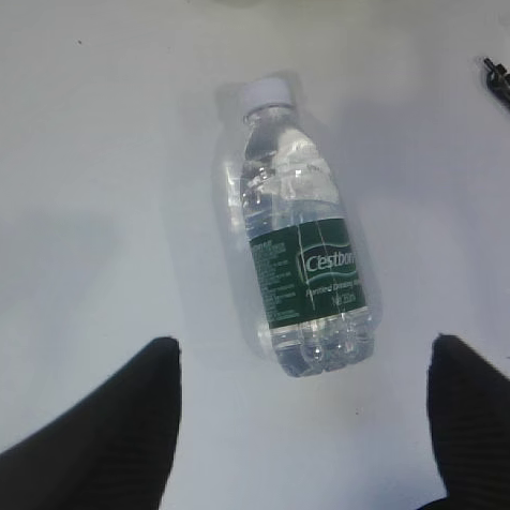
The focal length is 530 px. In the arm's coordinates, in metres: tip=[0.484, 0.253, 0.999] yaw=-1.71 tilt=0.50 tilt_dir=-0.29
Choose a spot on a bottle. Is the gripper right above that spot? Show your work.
Bottle: pixel (296, 237)
Spot straight below the gripper: (274, 331)
Gap right in the picture ≈ 0.011 m
Gap up in the picture ≈ 0.052 m
Picture right, in the arm's axes = (cos(yaw), sin(yaw)) = (cos(-1.71), sin(-1.71)) = (-0.139, -0.990)
Picture up, in the arm's axes = (-sin(yaw), cos(yaw)) = (0.990, -0.139)
Move = gap right × picture right + gap up × picture up = 0.011 × (-0.139, -0.990) + 0.052 × (0.990, -0.139) = (0.050, -0.018) m
Goal = tip + move = (0.484, 0.253) + (0.050, -0.018) = (0.534, 0.235) m
Distance to move = √(0.050² + (-0.018)²) = 0.053 m
Lined up (within 0.02 m)? 0.053 ≥ 0.02, so no
